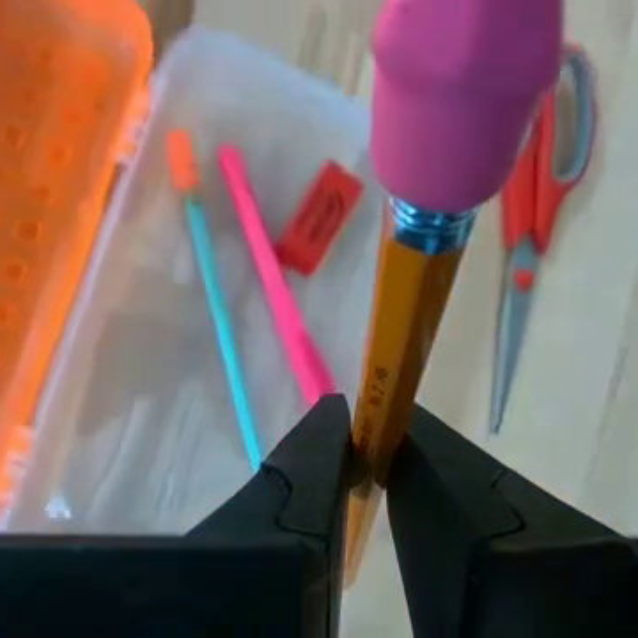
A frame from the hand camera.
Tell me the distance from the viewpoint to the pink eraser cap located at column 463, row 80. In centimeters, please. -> Maybe 4.5cm.
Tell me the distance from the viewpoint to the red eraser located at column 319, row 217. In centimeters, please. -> Maybe 25.7cm.
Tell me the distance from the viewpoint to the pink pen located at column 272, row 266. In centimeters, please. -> Maybe 25.2cm.
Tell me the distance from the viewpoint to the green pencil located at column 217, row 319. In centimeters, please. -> Maybe 25.5cm.
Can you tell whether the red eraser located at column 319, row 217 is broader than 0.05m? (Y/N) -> N
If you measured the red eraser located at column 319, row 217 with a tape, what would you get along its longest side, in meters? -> That's around 0.051m.
